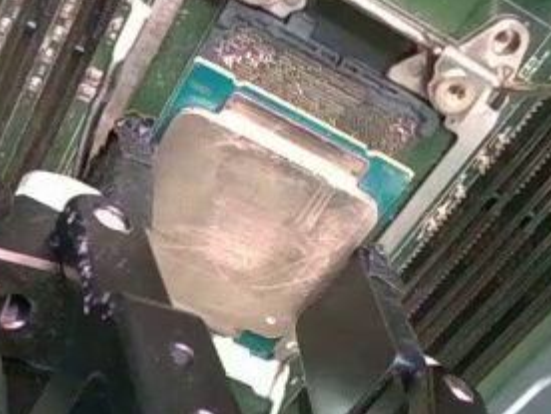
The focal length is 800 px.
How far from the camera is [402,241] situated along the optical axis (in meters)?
0.190

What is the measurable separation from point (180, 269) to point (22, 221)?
0.153 ft

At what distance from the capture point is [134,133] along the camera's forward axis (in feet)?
0.460

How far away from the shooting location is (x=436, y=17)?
16.4 cm

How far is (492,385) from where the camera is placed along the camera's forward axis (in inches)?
8.44

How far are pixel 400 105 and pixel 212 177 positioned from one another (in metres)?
0.049

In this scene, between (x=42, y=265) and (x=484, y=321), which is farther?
(x=484, y=321)

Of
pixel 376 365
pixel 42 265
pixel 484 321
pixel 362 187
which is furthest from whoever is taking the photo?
pixel 484 321

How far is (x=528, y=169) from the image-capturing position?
18.2 centimetres

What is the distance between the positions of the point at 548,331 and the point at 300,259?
88 mm

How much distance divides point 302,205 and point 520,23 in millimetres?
60

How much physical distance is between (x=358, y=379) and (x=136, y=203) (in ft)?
0.152

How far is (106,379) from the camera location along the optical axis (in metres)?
0.083

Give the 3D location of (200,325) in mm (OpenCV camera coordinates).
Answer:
(-9, 14, 92)

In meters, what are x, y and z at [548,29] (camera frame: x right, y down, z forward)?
(0.054, -0.035, 0.168)

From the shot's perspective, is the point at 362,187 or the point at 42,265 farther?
the point at 362,187

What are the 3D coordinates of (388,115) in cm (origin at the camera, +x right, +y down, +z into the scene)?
(2.3, -1.9, 17.1)

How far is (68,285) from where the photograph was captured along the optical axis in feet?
0.328

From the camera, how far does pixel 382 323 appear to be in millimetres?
133

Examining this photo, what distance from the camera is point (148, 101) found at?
6.55 inches

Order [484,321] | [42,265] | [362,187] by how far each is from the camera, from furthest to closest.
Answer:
[484,321] → [362,187] → [42,265]

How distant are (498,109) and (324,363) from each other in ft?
0.218
